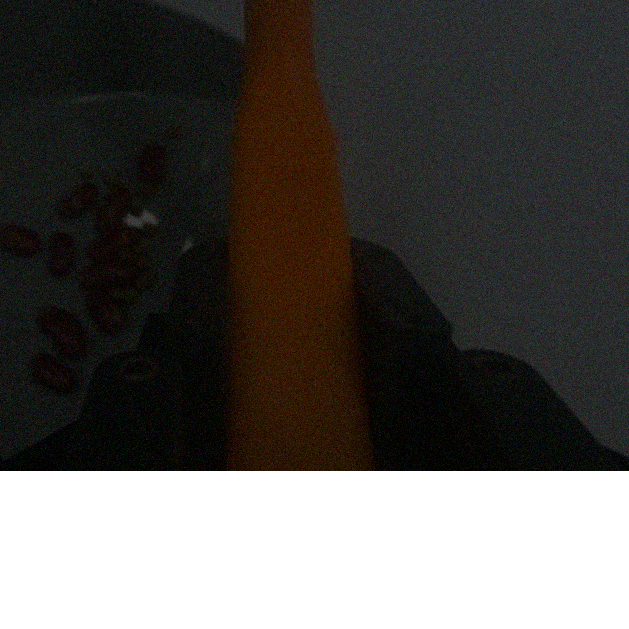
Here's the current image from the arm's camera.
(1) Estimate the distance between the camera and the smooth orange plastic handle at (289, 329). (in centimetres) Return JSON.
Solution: {"result_cm": 8.5}
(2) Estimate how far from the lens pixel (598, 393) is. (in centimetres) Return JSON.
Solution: {"result_cm": 17.5}
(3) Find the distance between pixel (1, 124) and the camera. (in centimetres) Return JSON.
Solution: {"result_cm": 17.7}
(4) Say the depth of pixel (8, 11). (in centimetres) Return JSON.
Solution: {"result_cm": 16.5}
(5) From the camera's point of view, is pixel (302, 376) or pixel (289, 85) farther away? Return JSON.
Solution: {"result": "pixel (289, 85)"}
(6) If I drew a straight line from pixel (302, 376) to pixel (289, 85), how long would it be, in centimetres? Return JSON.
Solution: {"result_cm": 7.1}
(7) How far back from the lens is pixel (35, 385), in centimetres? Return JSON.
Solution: {"result_cm": 13.9}
